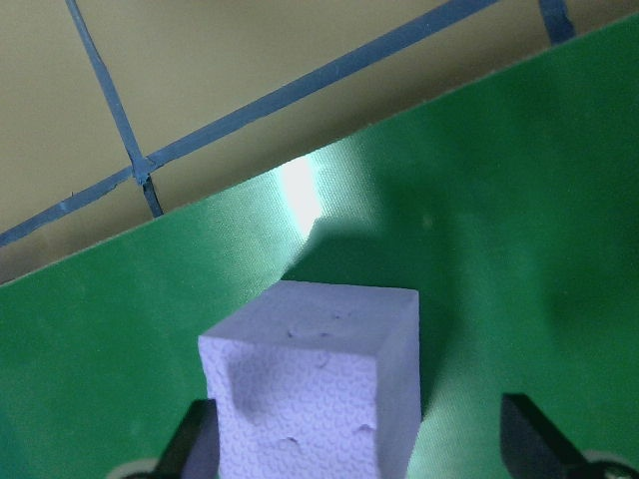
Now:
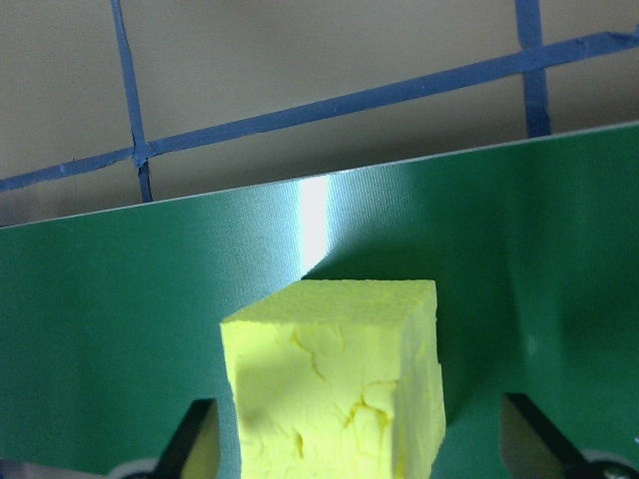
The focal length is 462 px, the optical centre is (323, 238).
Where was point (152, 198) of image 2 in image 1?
[162, 212]
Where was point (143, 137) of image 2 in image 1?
[139, 152]
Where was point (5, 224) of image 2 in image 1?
[17, 277]
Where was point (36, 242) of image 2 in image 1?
[58, 284]
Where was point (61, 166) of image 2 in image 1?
[61, 204]
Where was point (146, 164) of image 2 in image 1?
[149, 179]
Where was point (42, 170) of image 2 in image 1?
[42, 212]
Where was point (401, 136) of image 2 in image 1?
[415, 83]
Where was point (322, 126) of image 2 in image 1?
[328, 93]
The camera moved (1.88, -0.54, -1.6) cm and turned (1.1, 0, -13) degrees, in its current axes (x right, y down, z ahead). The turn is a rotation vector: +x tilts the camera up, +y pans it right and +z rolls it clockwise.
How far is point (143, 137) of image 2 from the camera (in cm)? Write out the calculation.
In image 1: (139, 152)
Lens distortion: small
Corrected for the turn = (139, 152) rotated by (-1.1, 0, 13) degrees = (163, 122)
Shift in x = 163 - 143 = 20 px
Pixels from centre = 163 - 323 = -160 px
Depth = (focal length · move right - pixels from centre · move ahead) / shift = (462 · 1.88 - (-160) · (-1.6)) / 20 = (868.56 - 256) / 20 = 612.56 / 20 = 30.6 cm
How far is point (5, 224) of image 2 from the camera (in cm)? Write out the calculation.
In image 1: (17, 277)
Lens distortion: small
Corrected for the turn = (17, 277) rotated by (-1.1, 0, 13) degrees = (15, 216)
Shift in x = 15 - 5 = 10 px
Pixels from centre = 15 - 323 = -308 px
Depth = (focal length · move right - pixels from centre · move ahead) / shift = (462 · 1.88 - (-308) · (-1.6)) / 10 = (868.56 - 492.8) / 10 = 375.76 / 10 = 37.6 cm
